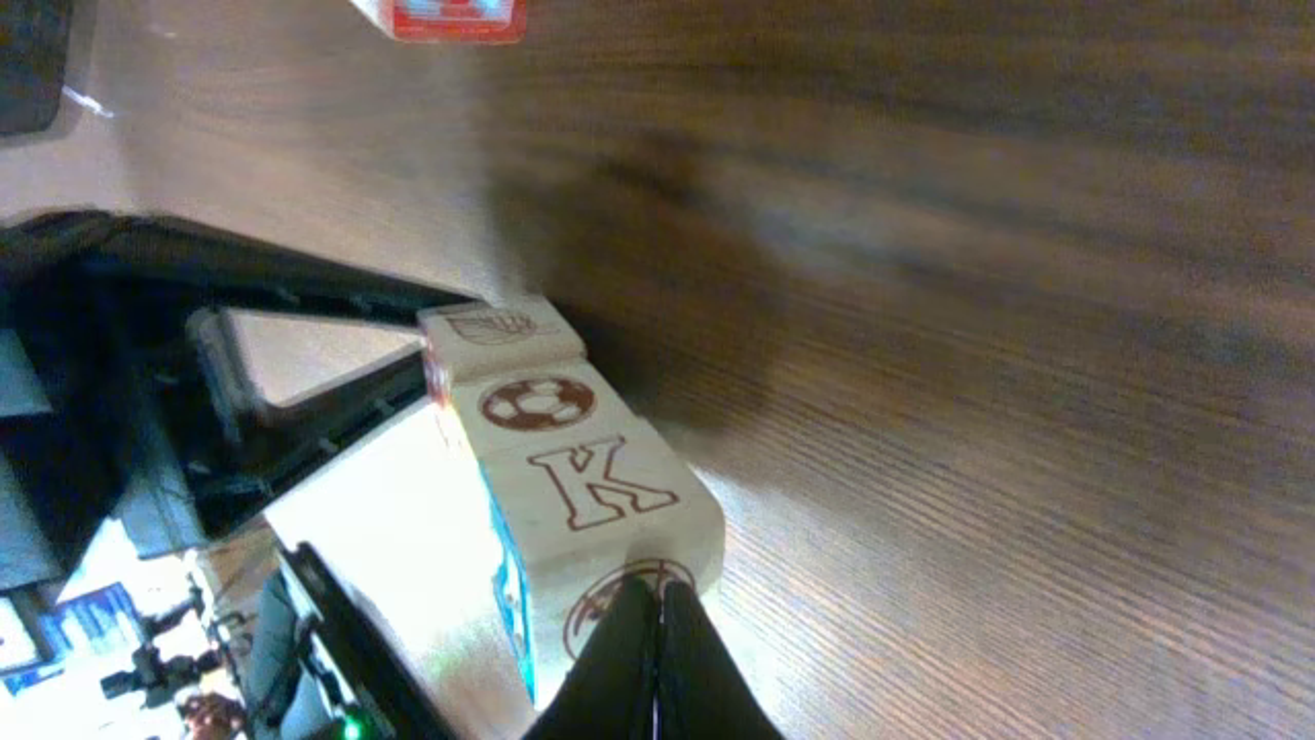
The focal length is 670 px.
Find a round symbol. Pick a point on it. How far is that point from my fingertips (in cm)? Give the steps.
Where the fingertips would meet: pixel (650, 612), depth ≈ 9.5 cm
Round symbol: pixel (537, 403), depth ≈ 12.4 cm
Ahead = object depth − fingertip depth = 12.4 − 9.5 = 2.9 cm
Right of the fingertips ≈ -2.1 cm
Down from the fingertips ≈ -2.8 cm
Straight-line distance = √(ahead² + right² + down²) = √(2.9² + (-2.1)² + (-2.8)²) = 4.5 cm
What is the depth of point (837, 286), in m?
0.106
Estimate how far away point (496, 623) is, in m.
0.264
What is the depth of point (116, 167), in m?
0.640
